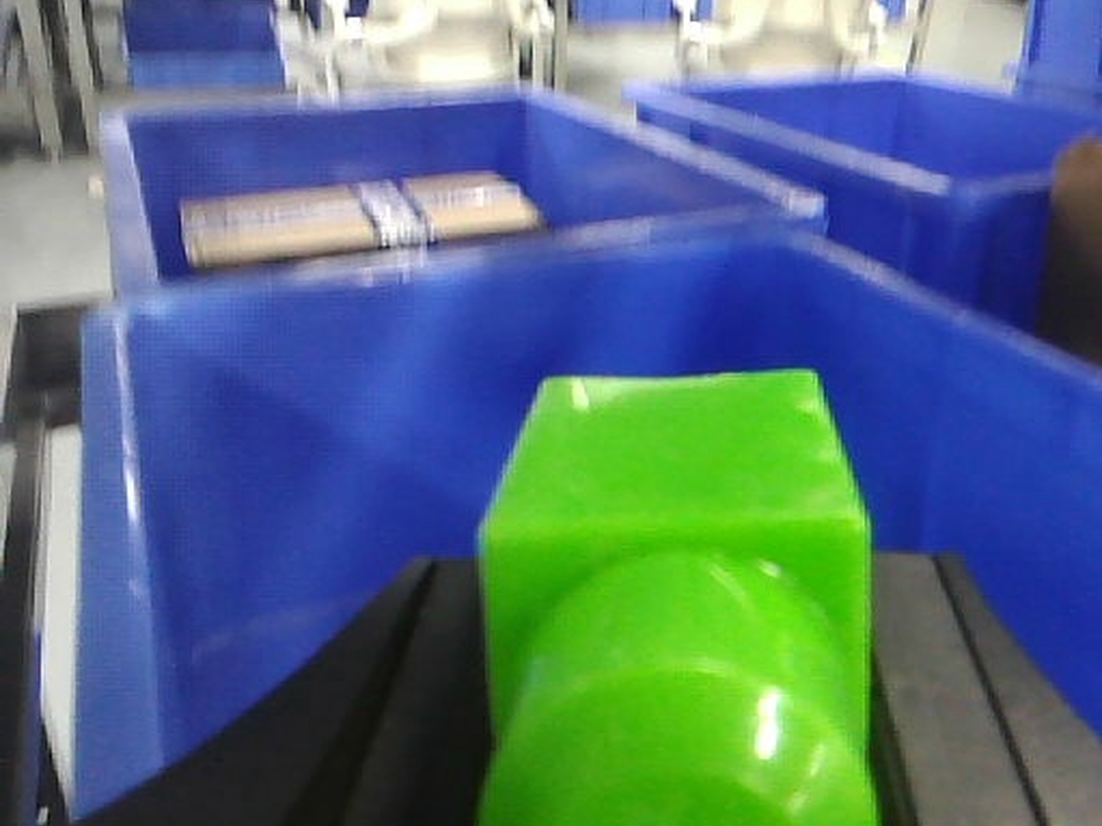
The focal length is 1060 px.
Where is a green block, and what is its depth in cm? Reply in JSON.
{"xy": [673, 503], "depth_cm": 9.0}
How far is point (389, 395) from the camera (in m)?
0.478
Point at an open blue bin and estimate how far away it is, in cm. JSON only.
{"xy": [283, 415], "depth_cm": 45.8}
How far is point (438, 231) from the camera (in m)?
0.791
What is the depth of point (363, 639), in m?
0.095
